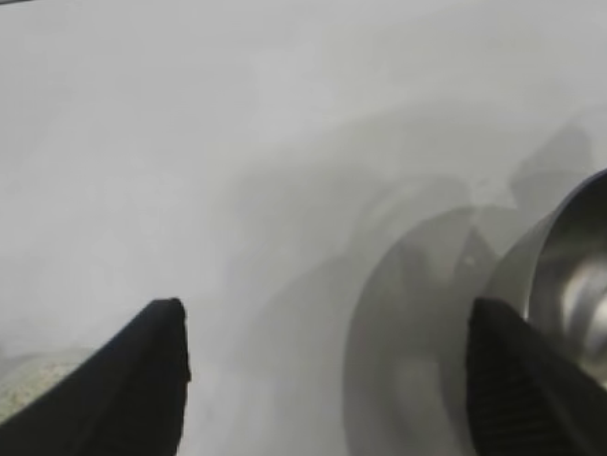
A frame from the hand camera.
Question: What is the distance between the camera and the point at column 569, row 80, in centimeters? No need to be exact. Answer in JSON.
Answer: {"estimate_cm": 50}

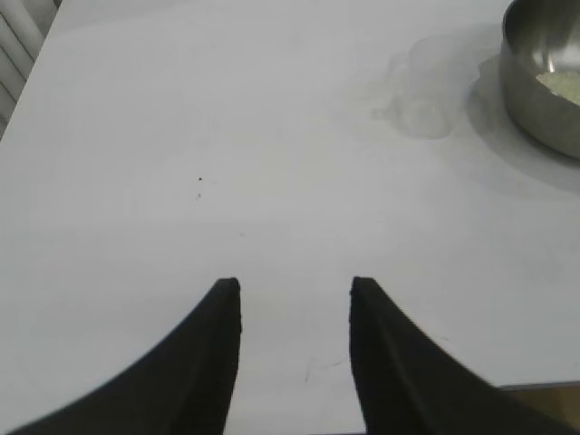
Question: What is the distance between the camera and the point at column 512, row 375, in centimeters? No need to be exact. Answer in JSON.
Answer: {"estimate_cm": 34}

